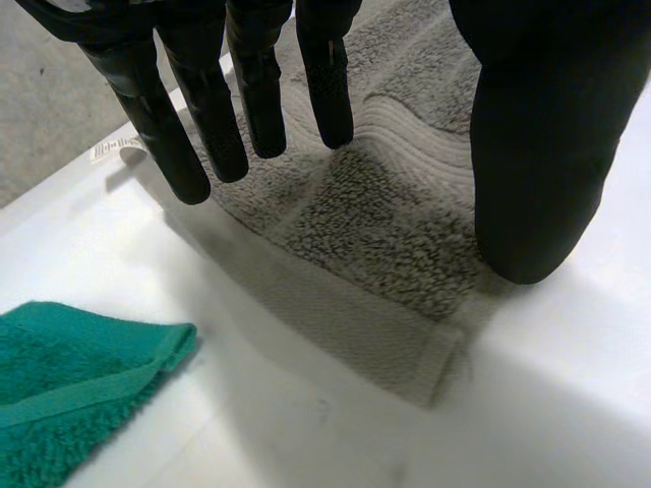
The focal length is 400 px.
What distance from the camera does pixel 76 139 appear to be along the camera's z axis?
53.3 cm

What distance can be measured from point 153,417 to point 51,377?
54 millimetres

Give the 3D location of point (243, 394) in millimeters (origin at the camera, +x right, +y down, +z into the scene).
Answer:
(-23, 42, 113)

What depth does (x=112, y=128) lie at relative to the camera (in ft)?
1.818

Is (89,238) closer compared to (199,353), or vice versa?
(199,353)

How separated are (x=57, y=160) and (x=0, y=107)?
80 millimetres

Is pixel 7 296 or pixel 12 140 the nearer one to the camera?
pixel 7 296

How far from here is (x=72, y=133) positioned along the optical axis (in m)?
0.529

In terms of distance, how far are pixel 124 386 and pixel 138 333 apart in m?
0.022

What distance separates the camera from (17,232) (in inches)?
14.65

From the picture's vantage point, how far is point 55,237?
305 millimetres

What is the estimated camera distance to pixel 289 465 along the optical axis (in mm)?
95

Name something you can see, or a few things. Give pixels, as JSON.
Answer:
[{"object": "towel", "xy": [386, 254]}]

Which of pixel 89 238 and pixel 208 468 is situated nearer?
pixel 208 468

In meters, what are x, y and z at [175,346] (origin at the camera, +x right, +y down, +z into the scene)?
(-0.049, 0.032, 0.130)

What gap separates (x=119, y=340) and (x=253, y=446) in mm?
75

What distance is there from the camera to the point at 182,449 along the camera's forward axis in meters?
0.108

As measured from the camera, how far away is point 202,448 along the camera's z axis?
0.346 feet
